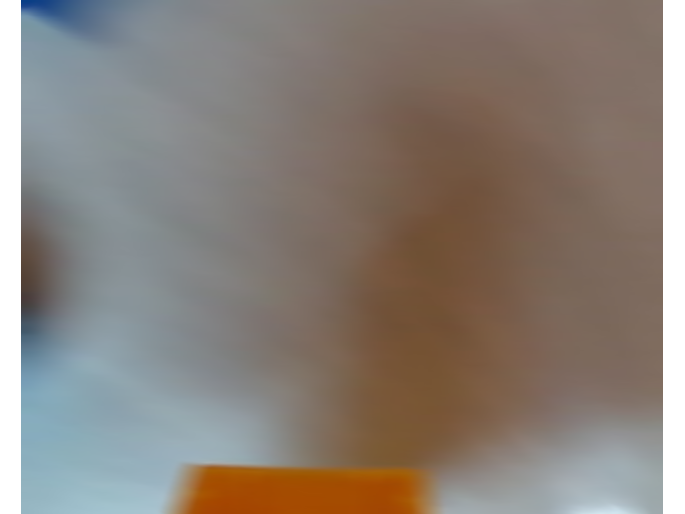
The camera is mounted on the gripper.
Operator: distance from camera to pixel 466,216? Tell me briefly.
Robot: Looks like 12.8 cm.
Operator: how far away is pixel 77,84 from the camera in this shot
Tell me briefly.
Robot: Close to 13.2 cm.
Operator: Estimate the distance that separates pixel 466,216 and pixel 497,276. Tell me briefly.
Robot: Close to 1.2 cm.
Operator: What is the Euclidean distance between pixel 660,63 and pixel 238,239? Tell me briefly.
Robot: About 8.0 cm, straight-line.
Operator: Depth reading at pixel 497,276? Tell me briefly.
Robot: Close to 12.9 cm.
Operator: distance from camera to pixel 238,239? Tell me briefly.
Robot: 13.2 cm, roughly.
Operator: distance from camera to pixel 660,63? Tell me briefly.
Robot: Roughly 12.1 cm.
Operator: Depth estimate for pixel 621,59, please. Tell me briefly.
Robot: 12.2 cm from the camera.
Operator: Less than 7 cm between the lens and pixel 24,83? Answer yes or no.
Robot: no
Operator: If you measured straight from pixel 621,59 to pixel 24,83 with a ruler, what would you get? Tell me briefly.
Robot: About 10.8 cm apart.
